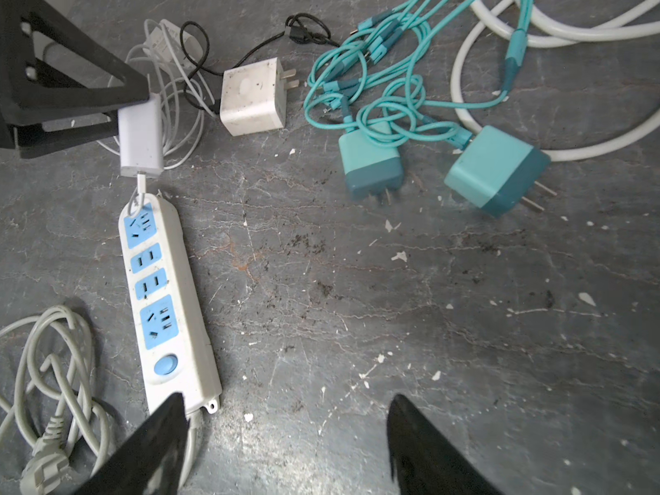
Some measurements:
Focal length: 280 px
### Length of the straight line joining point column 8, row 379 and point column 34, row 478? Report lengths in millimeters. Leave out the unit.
143

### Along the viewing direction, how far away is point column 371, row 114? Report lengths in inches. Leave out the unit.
10.1

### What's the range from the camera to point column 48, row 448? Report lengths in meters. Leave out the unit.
0.208

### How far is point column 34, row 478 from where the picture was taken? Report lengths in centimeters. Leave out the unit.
19.2

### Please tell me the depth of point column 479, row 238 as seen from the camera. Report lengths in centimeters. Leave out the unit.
21.9

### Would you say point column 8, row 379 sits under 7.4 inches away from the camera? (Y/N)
N

